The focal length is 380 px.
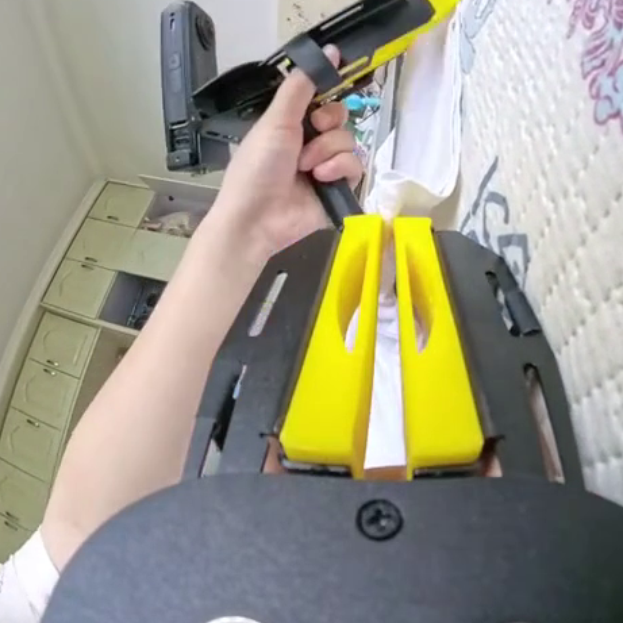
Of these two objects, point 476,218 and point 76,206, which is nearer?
point 476,218

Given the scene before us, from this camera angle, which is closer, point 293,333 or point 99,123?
point 293,333

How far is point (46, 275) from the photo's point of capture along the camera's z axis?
2.564m

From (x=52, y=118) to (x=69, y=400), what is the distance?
1.873m

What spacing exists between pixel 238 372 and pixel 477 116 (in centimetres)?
18.0

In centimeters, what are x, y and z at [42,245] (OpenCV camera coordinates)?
(-201.9, -38.1, 251.8)

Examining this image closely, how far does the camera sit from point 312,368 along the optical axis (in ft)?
0.255

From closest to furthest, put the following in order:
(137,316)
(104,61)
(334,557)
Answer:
(334,557), (104,61), (137,316)

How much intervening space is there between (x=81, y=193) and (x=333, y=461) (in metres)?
3.478

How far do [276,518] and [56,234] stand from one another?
3316 mm

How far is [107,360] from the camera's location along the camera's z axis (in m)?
2.668

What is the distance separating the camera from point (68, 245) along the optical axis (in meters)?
2.666

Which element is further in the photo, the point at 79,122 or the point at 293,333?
the point at 79,122

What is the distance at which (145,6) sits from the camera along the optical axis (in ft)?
5.085

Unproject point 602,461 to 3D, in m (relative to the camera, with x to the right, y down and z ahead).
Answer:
(0.064, 0.039, 0.070)

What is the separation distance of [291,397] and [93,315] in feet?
9.319

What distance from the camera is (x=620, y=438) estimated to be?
6.5cm

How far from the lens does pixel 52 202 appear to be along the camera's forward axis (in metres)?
2.499

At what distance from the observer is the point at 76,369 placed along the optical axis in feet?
7.939

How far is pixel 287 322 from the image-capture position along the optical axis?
3.39 inches

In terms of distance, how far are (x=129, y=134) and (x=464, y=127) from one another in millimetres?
2910

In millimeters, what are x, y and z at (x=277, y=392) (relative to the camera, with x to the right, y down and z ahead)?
(-7, 16, 75)

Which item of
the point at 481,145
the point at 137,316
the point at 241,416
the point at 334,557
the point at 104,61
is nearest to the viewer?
the point at 334,557
